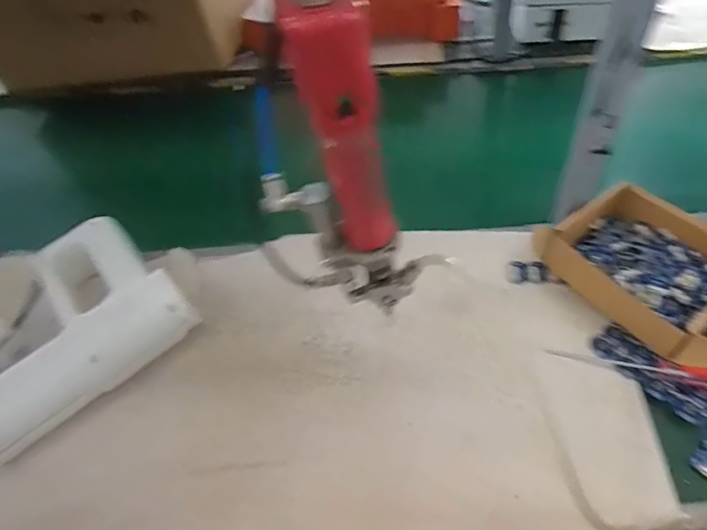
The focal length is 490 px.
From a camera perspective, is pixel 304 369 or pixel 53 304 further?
pixel 53 304

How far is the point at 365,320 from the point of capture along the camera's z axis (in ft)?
1.68

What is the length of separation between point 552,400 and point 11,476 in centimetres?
48.5

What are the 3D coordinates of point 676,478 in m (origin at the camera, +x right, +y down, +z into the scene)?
(0.276, 0.183, 0.383)

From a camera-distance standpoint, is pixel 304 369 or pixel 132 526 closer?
pixel 132 526

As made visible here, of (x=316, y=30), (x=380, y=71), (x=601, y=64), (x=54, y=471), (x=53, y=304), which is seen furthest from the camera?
(x=380, y=71)

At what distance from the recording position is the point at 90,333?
506 millimetres

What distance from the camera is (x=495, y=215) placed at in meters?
1.07

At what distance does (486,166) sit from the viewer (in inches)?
39.79

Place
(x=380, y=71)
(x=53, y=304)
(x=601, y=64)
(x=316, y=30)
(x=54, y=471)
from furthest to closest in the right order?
(x=380, y=71) > (x=53, y=304) > (x=54, y=471) > (x=601, y=64) > (x=316, y=30)

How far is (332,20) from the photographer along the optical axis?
187 millimetres

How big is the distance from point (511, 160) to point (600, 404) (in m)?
0.69

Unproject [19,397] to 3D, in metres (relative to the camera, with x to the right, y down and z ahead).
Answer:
(-0.310, 0.125, 0.500)

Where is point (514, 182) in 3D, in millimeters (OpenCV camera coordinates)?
(355, -181, 1034)

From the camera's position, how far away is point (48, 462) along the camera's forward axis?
473 mm

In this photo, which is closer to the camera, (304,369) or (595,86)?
(595,86)

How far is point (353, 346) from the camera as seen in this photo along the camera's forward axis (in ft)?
1.65

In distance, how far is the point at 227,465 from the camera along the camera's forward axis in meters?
0.46

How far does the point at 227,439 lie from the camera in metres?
0.48

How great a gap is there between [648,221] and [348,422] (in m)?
0.39

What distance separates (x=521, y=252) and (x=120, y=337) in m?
0.43

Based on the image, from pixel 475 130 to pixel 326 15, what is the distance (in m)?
0.85

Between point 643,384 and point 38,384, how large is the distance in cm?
57.0
